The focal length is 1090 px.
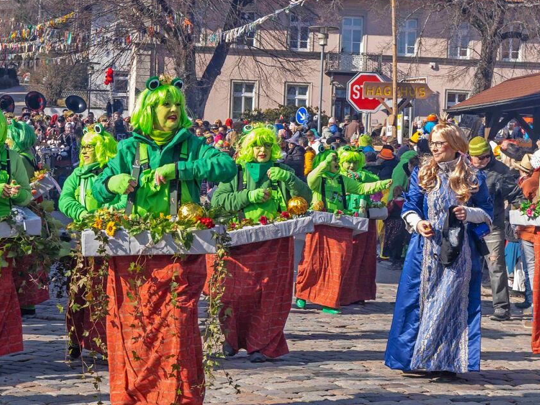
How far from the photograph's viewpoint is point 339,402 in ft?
21.6

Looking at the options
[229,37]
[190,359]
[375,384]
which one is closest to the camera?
[190,359]

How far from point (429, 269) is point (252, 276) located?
59.3 inches

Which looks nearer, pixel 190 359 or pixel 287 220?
pixel 190 359

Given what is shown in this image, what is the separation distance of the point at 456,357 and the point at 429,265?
0.63 m

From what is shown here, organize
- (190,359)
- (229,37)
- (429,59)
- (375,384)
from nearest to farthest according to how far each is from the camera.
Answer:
(190,359)
(375,384)
(229,37)
(429,59)

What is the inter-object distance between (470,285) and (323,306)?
13.2 feet

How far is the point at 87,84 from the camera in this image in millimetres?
60808

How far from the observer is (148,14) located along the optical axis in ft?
111

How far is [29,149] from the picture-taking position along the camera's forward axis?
11.0 m

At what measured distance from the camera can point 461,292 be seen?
7.25m

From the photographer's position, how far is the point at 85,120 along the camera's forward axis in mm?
27788

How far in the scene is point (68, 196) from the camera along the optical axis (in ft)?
27.2

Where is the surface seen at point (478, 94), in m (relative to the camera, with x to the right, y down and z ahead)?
(5.65, -2.93, 29.43)

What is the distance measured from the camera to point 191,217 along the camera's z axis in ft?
18.8

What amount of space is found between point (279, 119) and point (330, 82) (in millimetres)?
21645

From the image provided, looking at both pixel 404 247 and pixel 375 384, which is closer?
pixel 375 384

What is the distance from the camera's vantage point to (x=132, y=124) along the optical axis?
5.98 meters

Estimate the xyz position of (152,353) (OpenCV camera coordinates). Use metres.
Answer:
(-0.62, 0.79, 5.77)

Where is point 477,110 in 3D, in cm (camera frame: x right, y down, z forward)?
(519, -231, 2722)

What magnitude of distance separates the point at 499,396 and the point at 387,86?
14.9 metres

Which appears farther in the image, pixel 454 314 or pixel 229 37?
pixel 229 37

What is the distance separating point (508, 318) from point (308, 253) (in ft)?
6.94
